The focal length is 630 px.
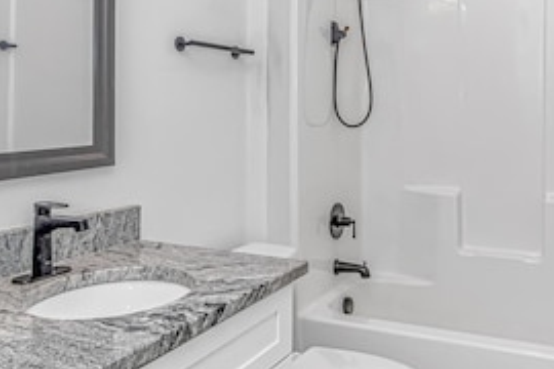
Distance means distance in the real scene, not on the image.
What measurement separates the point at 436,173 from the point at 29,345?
2.33 m

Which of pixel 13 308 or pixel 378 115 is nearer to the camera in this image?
pixel 13 308

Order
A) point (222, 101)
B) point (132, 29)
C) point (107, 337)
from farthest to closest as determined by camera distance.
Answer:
point (222, 101)
point (132, 29)
point (107, 337)

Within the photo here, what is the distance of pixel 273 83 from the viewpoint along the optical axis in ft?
7.91

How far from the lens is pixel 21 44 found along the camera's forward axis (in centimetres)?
148

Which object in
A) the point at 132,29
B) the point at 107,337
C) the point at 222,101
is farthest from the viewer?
the point at 222,101

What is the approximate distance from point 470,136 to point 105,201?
1.86 meters

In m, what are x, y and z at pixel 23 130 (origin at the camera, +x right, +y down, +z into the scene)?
(-0.59, -0.13, 1.51)

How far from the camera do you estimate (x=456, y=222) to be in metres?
3.01

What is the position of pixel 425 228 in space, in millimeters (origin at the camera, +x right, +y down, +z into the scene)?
(728, 203, 3093)

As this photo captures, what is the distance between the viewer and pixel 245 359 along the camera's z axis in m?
1.43

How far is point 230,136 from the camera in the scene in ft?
7.52

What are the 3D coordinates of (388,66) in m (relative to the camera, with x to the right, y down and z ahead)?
(0.57, -0.60, 3.13)

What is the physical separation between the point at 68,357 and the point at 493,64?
2.43 m

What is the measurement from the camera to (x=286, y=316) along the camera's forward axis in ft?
5.25

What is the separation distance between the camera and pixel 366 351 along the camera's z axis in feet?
8.30

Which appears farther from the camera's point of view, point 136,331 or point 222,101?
point 222,101

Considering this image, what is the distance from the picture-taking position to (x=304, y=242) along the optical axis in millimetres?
2638

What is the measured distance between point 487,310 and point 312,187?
1.03 m

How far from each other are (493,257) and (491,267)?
0.05 meters

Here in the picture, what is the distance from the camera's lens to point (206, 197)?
2168 mm

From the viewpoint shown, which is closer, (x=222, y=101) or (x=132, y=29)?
(x=132, y=29)

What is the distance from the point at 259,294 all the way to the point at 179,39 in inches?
36.4
